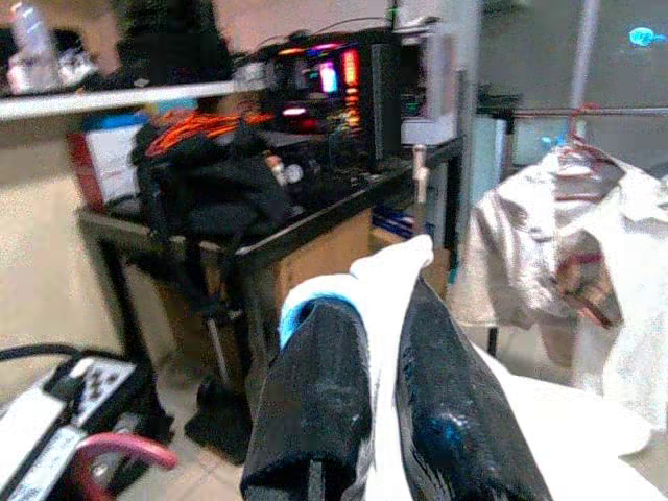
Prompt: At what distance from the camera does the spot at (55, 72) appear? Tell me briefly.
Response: The scene depth at the spot at (55, 72) is 1222 millimeters.

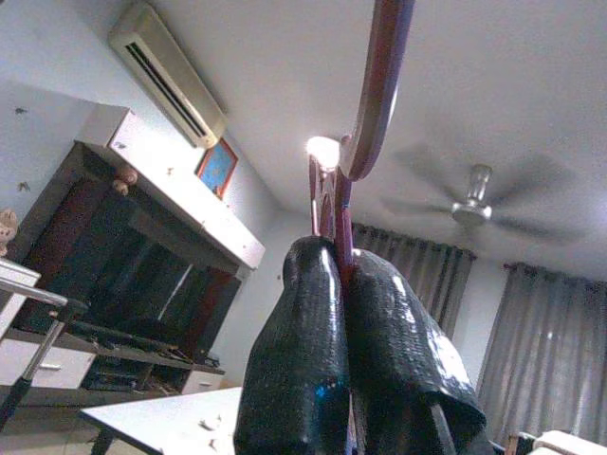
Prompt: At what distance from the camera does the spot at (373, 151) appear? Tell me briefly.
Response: The scene depth at the spot at (373, 151) is 69 millimeters.

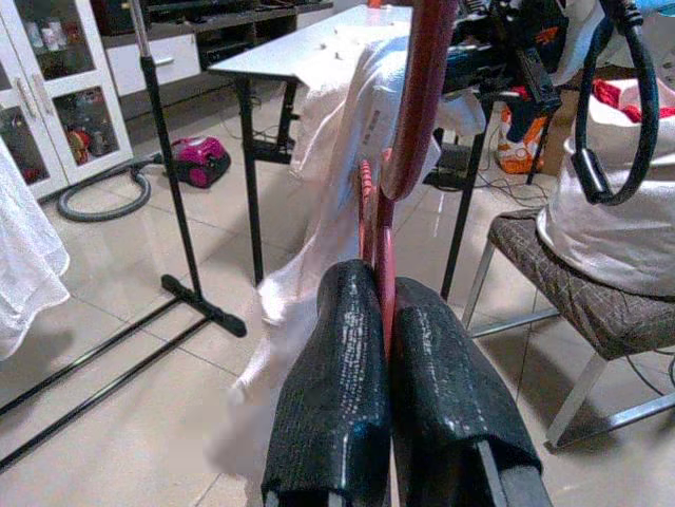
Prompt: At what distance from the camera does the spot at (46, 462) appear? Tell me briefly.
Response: The scene depth at the spot at (46, 462) is 882 millimeters.

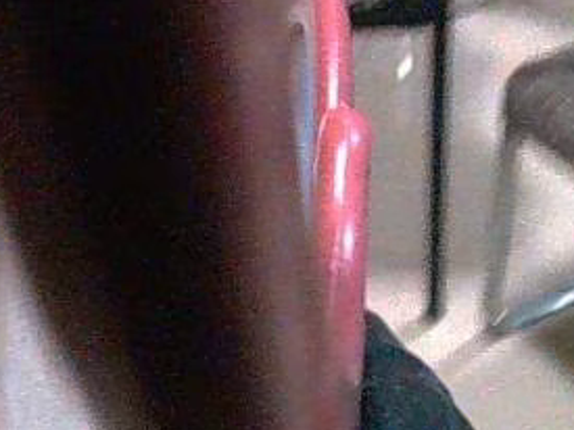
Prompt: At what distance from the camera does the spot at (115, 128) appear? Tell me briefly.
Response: The scene depth at the spot at (115, 128) is 68 millimeters.

